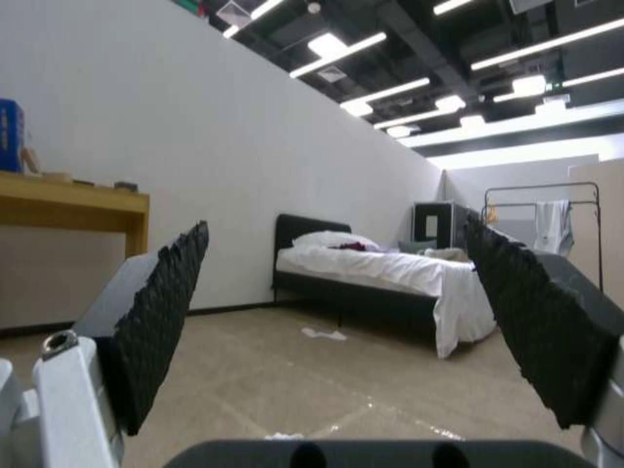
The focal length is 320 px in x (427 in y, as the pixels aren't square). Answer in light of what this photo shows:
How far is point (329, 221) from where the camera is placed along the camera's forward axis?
14.147 feet

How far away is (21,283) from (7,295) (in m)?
0.083

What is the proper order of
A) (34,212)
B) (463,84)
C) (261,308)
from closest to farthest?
(34,212) < (261,308) < (463,84)

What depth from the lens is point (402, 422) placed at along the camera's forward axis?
1399 millimetres

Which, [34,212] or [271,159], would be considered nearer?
[34,212]

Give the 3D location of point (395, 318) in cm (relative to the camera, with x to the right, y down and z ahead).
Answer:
(67.9, 54.4, 261.4)

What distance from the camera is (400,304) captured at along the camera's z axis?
2573 mm

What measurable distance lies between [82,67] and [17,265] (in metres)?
1.138

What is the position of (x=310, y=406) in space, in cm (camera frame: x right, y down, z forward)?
(-1.5, 61.9, 148.1)

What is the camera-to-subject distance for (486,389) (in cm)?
181.3

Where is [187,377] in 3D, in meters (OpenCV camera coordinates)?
(-0.673, 0.586, 1.677)

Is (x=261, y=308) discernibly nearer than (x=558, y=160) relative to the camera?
Yes

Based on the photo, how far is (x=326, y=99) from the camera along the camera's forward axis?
4285 mm

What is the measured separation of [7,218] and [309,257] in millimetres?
2314

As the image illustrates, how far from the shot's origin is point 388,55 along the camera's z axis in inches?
270.81

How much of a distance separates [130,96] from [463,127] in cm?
857.2

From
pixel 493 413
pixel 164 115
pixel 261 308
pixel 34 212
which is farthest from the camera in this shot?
pixel 261 308

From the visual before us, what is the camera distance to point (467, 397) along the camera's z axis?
170.0 cm

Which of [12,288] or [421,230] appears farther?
[421,230]

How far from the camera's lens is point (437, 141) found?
9286 millimetres

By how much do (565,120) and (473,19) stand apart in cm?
346.3

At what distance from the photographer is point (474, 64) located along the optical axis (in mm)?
6623

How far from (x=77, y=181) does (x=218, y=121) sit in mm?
1315
